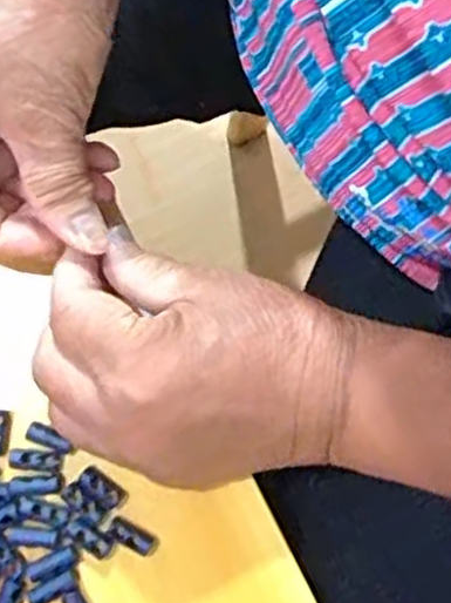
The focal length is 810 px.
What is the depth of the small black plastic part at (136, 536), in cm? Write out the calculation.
Edges: (109, 524), (155, 550)
True size ≈ 2.1 cm
Size in the image = √((155 − 109)² + (550 − 524)²) = 53 px
Distance from the camera = focal length × true size ÷ size in the image = 810 × 2.1 ÷ 53 = 32.1 cm
